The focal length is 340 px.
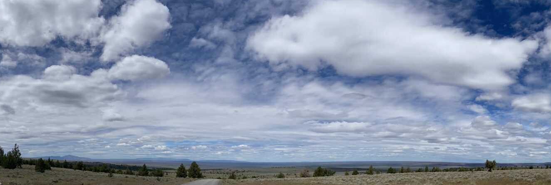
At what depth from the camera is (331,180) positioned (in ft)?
178

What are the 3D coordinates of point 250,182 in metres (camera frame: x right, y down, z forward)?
(-4.72, 17.09, 63.63)

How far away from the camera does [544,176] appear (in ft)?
102

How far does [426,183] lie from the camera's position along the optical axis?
99.8 ft

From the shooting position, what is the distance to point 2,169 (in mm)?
68751

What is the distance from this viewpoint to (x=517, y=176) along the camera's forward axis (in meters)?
34.1

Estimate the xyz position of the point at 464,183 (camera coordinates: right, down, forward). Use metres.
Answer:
(16.93, 8.25, 31.33)

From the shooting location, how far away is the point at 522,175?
34479mm

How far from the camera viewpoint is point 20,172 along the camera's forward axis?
6190 centimetres

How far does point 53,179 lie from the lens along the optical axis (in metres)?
44.2

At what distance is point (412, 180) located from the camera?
40.1 metres

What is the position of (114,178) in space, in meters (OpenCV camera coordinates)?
(-30.78, 16.60, 63.97)

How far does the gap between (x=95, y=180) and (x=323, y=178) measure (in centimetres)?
3969
